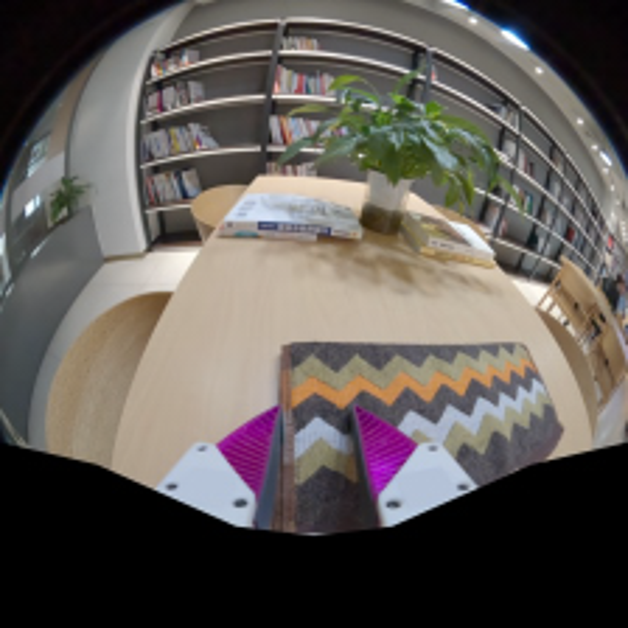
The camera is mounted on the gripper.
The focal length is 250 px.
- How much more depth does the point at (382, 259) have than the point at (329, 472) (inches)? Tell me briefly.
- About 10.5in further away.
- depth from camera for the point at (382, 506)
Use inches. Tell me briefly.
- 2.4in, roughly.
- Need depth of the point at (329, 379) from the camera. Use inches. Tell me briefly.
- Close to 8.6in.
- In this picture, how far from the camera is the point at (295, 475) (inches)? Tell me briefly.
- It's roughly 5.9in from the lens.
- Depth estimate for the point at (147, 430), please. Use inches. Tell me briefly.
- That's 6.5in.
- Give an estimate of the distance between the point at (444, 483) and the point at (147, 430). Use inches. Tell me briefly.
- About 9.1in apart.
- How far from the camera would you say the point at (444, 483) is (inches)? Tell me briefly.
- 2.6in from the camera.
